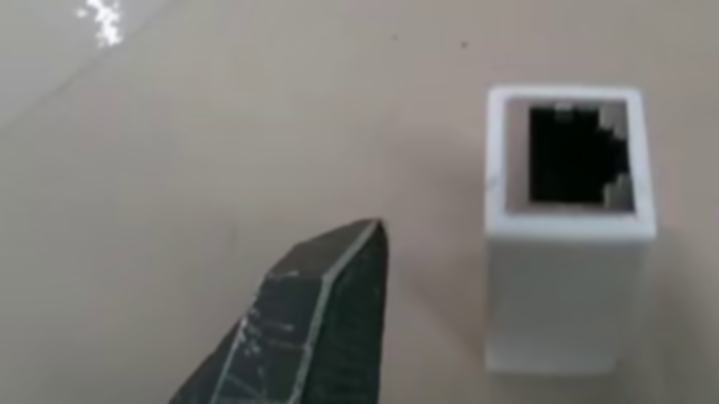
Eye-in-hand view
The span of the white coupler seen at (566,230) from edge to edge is 16 mm.
